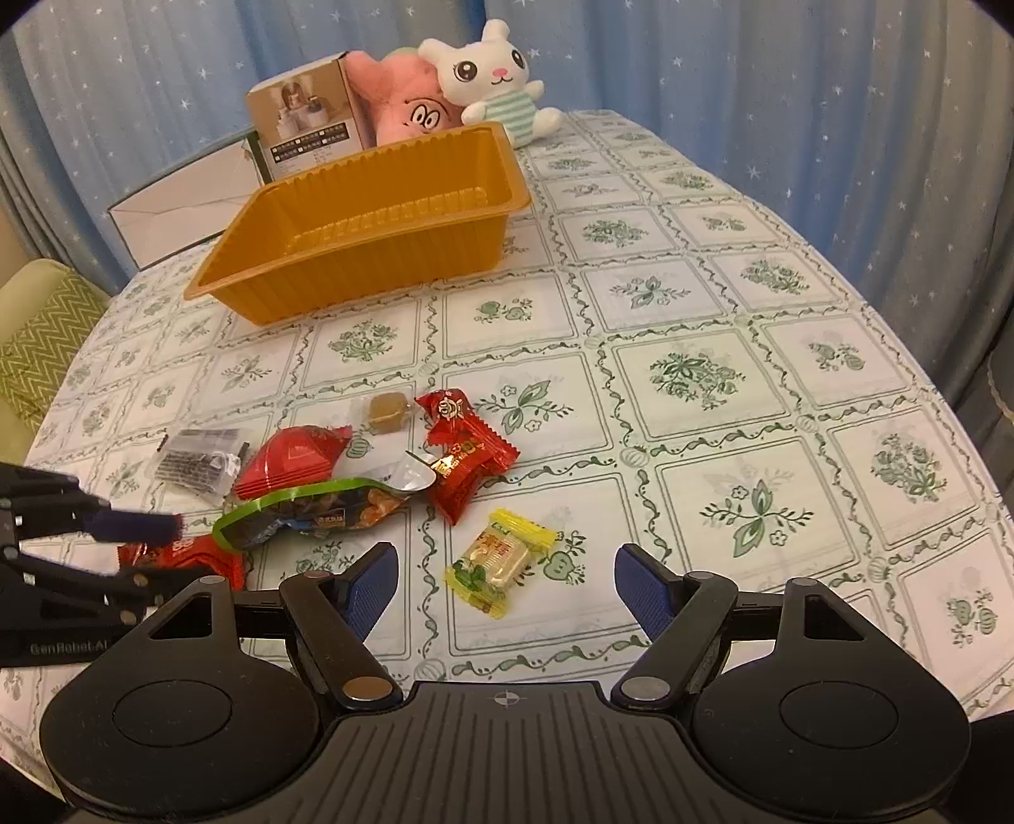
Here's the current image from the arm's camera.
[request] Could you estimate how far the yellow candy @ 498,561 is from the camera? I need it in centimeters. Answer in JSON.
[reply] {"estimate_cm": 18.7}
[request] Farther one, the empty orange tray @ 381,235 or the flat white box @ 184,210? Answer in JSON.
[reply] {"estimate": "flat white box"}
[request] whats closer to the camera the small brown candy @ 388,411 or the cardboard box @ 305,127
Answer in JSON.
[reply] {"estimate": "small brown candy"}
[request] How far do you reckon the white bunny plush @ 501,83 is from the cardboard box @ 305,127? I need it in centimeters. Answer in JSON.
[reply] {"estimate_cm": 25.4}
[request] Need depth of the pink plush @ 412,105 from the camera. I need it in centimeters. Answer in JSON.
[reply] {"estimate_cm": 48.1}
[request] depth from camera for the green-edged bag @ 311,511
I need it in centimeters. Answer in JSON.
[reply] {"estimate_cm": 20.3}
